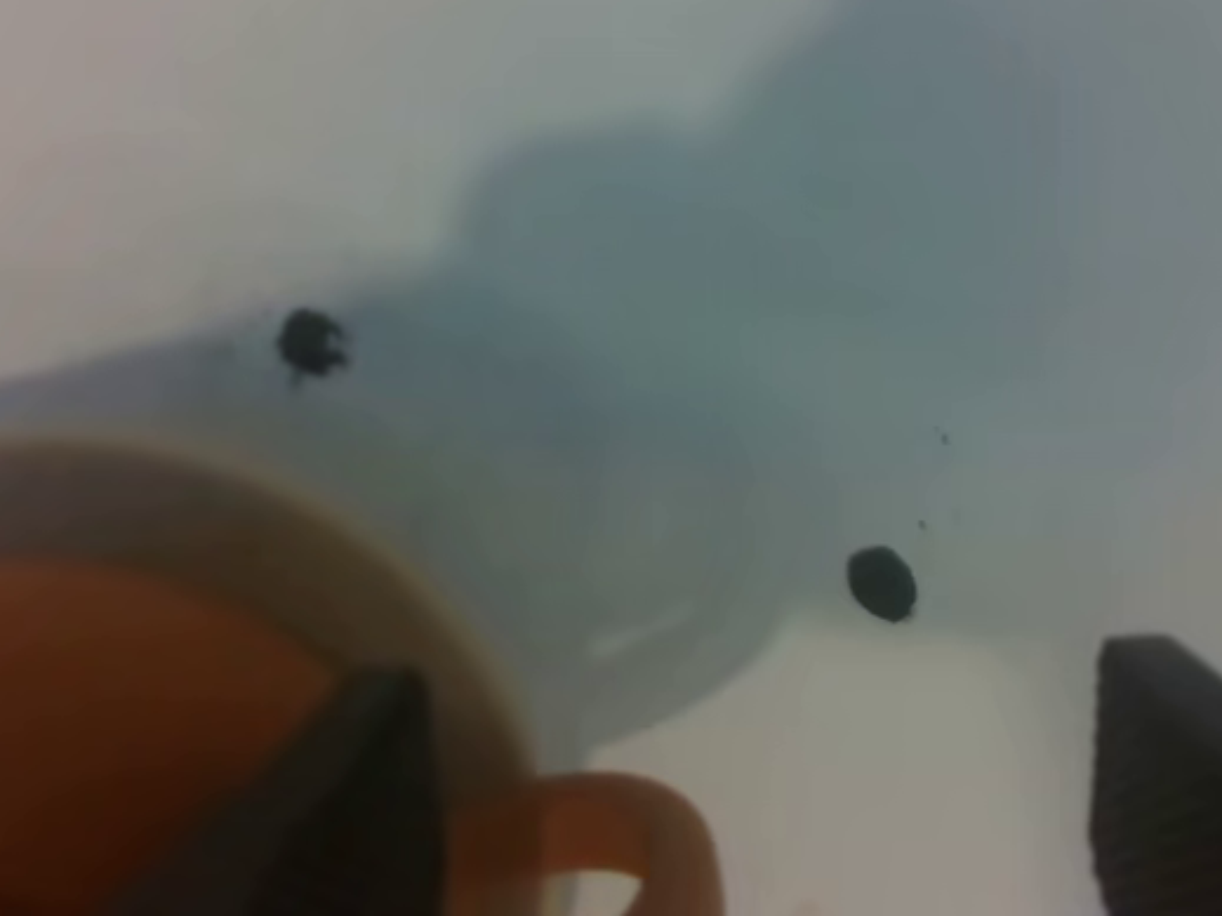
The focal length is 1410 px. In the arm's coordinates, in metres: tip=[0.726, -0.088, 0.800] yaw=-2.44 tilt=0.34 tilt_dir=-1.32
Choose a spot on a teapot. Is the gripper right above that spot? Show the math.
Teapot: pixel (76, 731)
Spot straight below the gripper: (651, 574)
Offset right in the image ~ -0.062 m
Offset up in the image ~ -0.009 m
Image right, in the arm's axes = (cos(yaw), sin(yaw)) = (cos(-2.44), sin(-2.44)) = (-0.764, -0.645)
Image up, in the arm's axes = (-sin(yaw), cos(yaw)) = (0.645, -0.764)
Move = offset right * image right + offset up * image up = -0.062 * (-0.764, -0.645) + (-0.009) * (0.645, -0.764) = (0.042, 0.047) m
Target = tip + move = (0.726, -0.088) + (0.042, 0.047) = (0.768, -0.041) m
Length of the move = sqrt(0.042**2 + 0.047**2) = 0.063 m
Lined up (within 0.02 m)? 0.063 >= 0.02, so no
